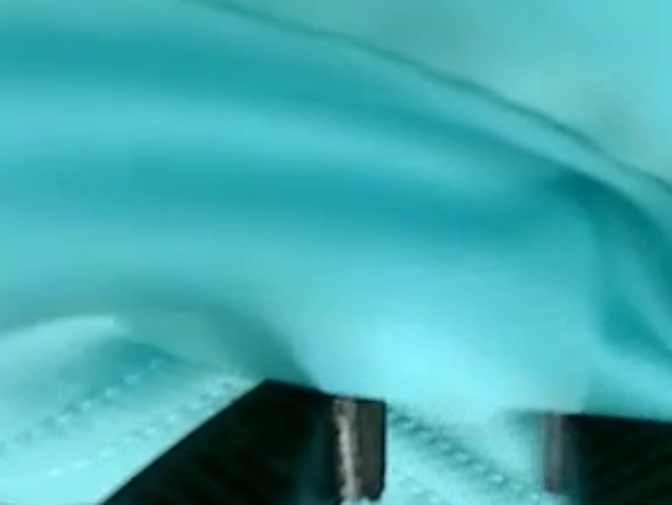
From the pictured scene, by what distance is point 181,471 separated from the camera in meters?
0.106

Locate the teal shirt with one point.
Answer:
(385,10)

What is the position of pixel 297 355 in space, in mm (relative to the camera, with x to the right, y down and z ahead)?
(-4, 12, 123)

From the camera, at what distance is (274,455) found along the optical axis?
0.357 feet

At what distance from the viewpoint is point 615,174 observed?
0.358 feet

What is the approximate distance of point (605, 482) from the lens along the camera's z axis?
0.101m

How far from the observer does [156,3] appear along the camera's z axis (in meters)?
0.112

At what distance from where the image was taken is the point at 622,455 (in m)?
0.105

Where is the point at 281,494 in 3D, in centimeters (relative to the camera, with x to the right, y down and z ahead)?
(-0.5, 2.3, 10.3)

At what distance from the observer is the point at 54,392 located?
5.45 inches

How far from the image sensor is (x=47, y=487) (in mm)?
144
